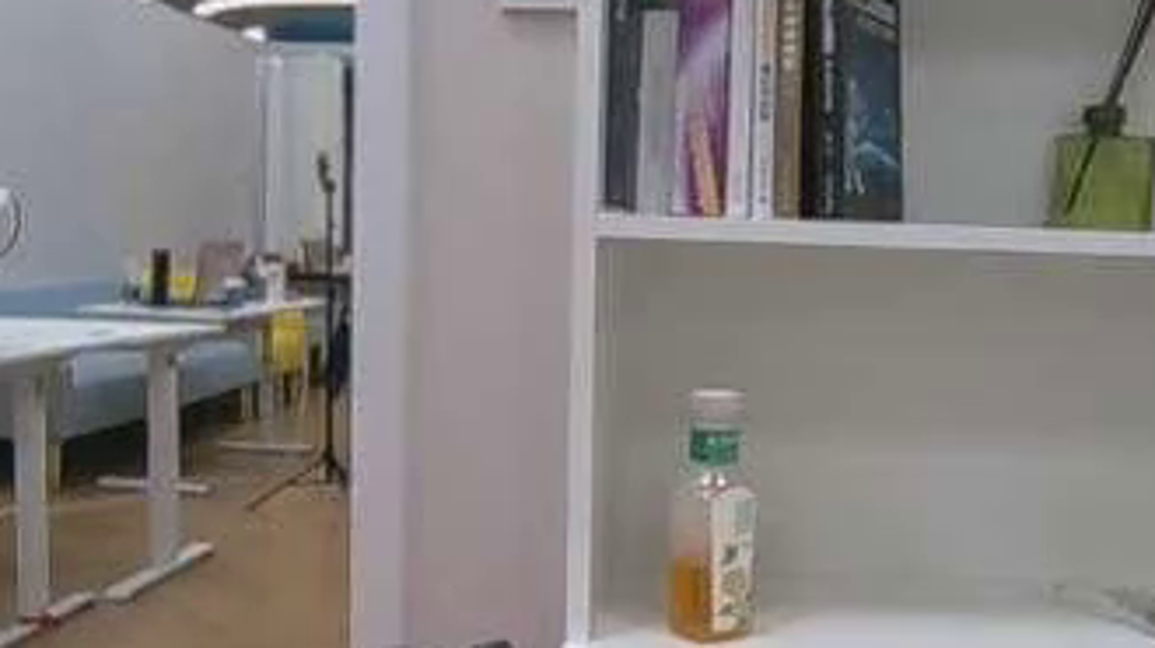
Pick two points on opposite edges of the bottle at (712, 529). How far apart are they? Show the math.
Physical size ≈ 20.5 cm
Opposite edges: (712, 390), (712, 642)
Size in the image = 642 - 390 = 252 px
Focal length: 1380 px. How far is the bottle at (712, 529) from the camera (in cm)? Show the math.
Depth = focal length × physical size / size in the image = 1380 × 20.5 / 252 = 112.3 cm
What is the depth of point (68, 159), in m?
5.837
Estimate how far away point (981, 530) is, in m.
1.346
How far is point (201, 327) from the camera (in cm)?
423.9
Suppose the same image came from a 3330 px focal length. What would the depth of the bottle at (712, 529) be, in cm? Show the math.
Depth = focal length × physical size / size in the image = 3330 × 20.5 / 252 = 270.9 cm
